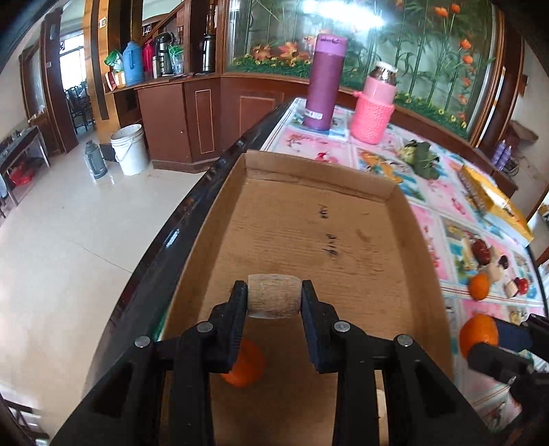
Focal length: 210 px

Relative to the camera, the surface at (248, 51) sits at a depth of 95.6 cm.
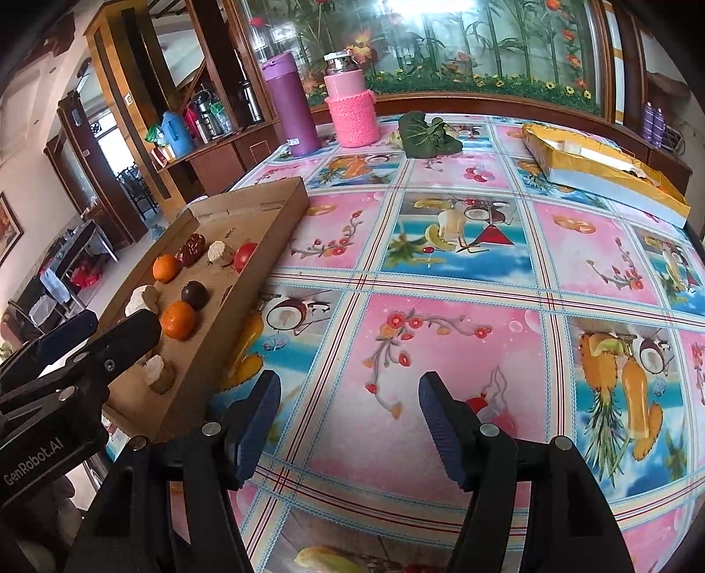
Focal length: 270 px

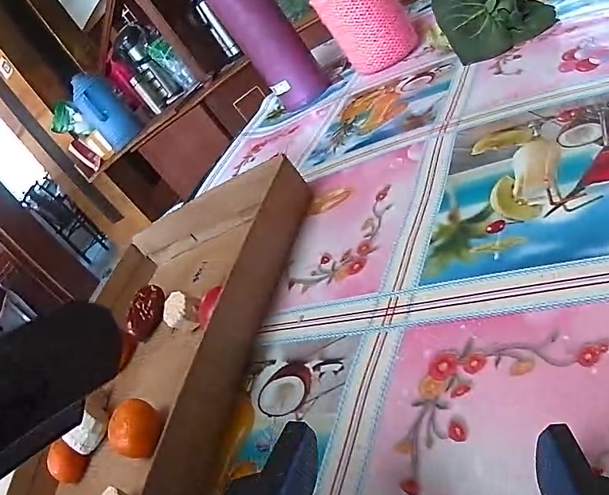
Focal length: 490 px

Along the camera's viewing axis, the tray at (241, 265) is 27.0 cm out.
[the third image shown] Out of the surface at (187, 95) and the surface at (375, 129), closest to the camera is the surface at (375, 129).
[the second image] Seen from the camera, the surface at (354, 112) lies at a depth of 37.4 cm.
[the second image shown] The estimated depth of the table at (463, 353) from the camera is 15.0 cm.
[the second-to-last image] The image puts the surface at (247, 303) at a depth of 20.2 cm.
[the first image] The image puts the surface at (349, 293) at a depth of 17.1 cm.
